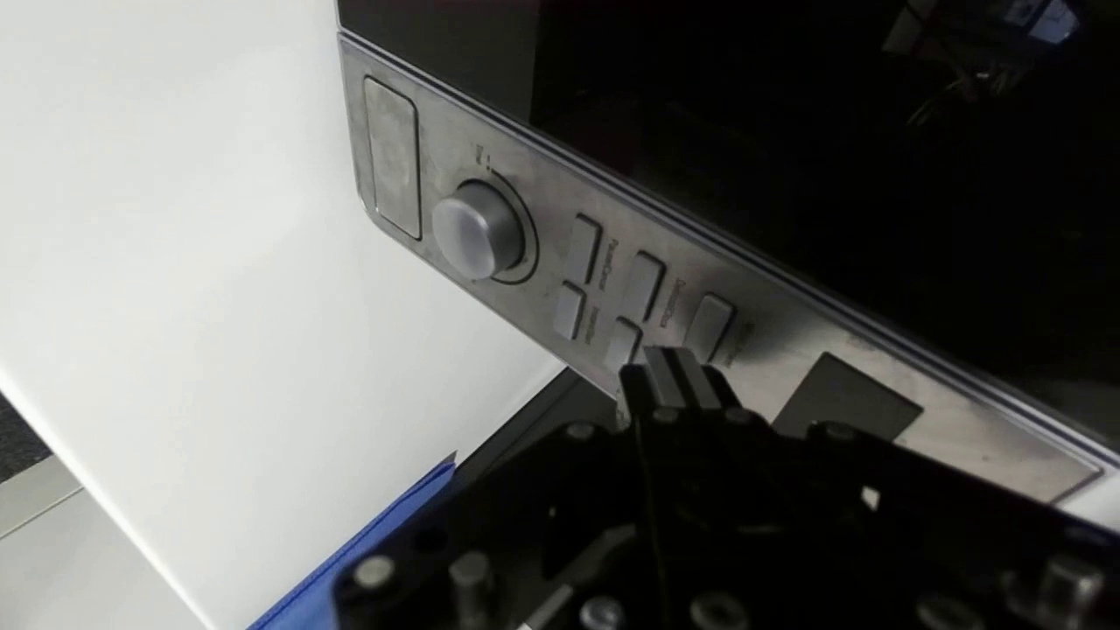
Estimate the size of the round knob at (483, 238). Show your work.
True span ≈ 2.7 cm
Edge pixels: (452, 195), (505, 268)
Span in the image = √((505 - 452)² + (268 - 195)²) = 90 px
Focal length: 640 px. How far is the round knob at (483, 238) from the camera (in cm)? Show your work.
Depth = focal length × true span / span in the image = 640 × 2.7 / 90 = 19.2 cm
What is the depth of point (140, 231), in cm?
19.8
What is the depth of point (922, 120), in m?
0.11
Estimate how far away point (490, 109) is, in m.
0.18
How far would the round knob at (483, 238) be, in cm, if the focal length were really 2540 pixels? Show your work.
Depth = focal length × true span / span in the image = 2540 × 2.7 / 90 = 76.2 cm
